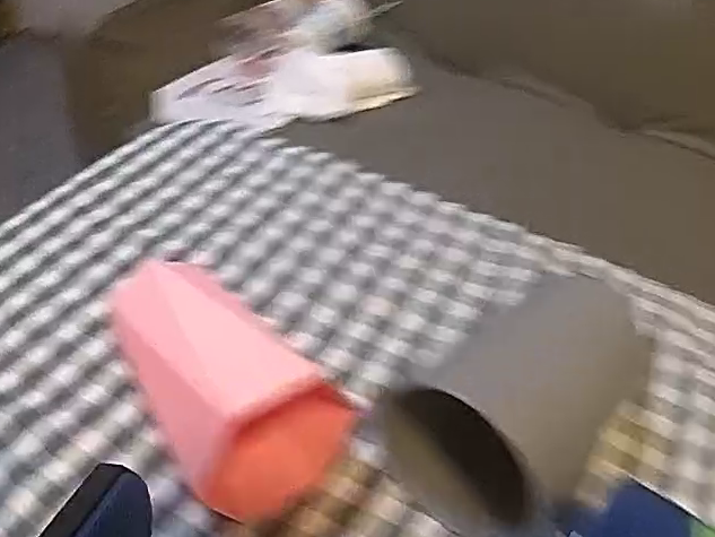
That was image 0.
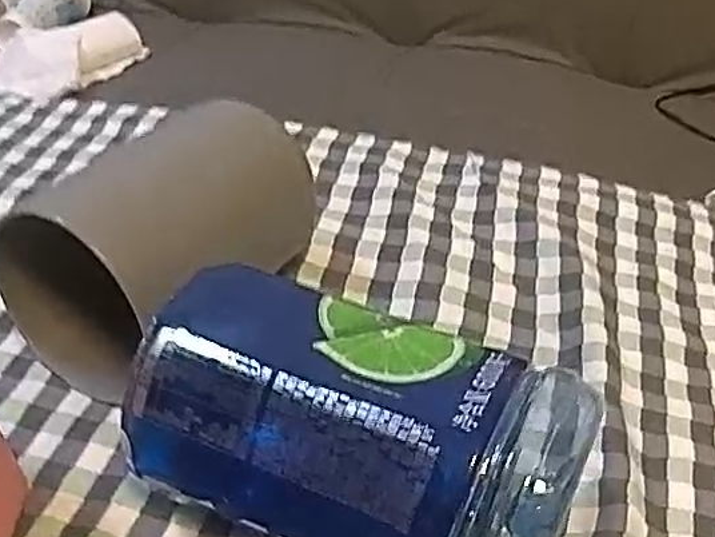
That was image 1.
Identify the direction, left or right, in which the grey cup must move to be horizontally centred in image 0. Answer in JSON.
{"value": "left"}
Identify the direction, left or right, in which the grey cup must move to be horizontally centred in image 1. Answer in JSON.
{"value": "right"}
